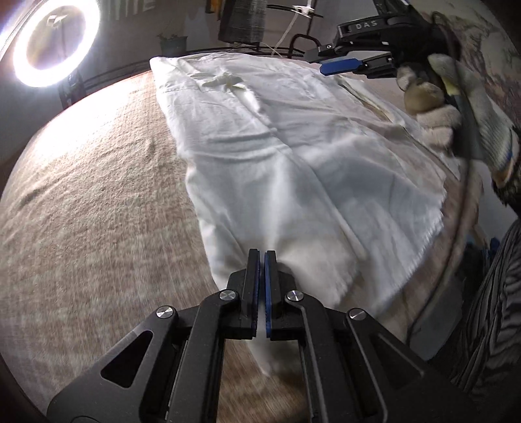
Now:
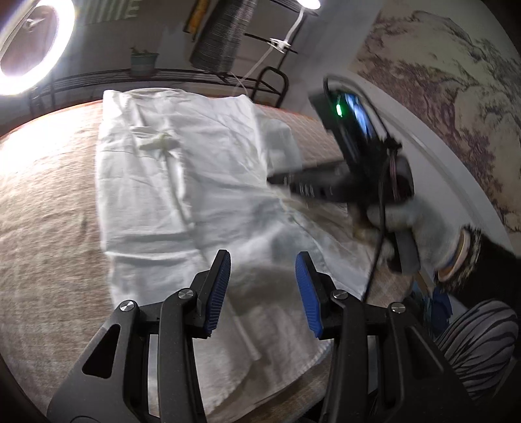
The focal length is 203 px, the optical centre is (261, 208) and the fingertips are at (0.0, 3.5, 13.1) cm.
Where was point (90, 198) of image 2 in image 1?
[157, 128]
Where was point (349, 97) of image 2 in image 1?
out of view
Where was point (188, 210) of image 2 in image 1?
[267, 118]
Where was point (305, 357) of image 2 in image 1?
[411, 254]
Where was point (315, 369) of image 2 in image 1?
[420, 273]
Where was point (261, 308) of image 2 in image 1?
[358, 202]
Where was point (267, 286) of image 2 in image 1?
[361, 177]
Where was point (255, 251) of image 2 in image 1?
[340, 148]
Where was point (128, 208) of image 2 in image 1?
[205, 120]
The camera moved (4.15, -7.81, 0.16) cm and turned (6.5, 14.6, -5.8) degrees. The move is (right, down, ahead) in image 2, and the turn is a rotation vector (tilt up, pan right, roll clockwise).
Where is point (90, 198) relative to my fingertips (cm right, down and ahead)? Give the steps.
In image 1: (157, 128)
Lens distortion: too large to triangulate
Depth by eye: about 18.1 cm
Right of the camera: about -20.8 cm
Down from the camera: about -1.2 cm
From the fingertips = (right, down, depth) - fingertips = (-20.8, -1.2, 18.1) - (0.0, 3.5, 13.1) = (-20.8, -4.7, 5.0) cm
Would the fingertips close on that exact spot? no
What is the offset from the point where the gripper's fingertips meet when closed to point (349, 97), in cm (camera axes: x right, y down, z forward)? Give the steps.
In image 1: out of view, so can't triangulate
Depth by eye: about 11.5 cm
Right of the camera: about 6.1 cm
Down from the camera: about -7.7 cm
From the fingertips = (right, down, depth) - fingertips = (6.1, -7.7, 11.5) - (0.0, 3.5, 13.1) = (6.1, -11.2, -1.6) cm
Would the fingertips close on that exact spot? no
